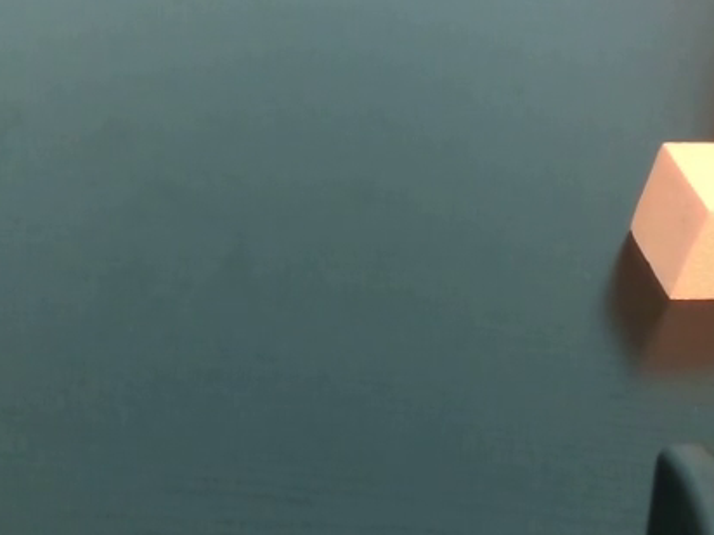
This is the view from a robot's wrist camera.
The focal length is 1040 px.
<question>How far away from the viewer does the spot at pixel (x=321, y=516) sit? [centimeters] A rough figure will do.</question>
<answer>It's 27 cm away.</answer>
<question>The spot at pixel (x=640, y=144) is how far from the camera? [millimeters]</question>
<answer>I'd say 422 mm.</answer>
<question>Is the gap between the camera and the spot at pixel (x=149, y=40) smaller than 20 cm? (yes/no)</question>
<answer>no</answer>
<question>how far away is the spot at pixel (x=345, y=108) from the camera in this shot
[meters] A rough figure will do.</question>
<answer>I'd say 0.42 m.</answer>
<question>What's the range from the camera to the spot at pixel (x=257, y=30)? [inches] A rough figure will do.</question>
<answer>18 in from the camera.</answer>
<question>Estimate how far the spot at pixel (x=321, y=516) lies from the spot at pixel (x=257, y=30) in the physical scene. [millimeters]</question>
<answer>About 253 mm, straight-line.</answer>
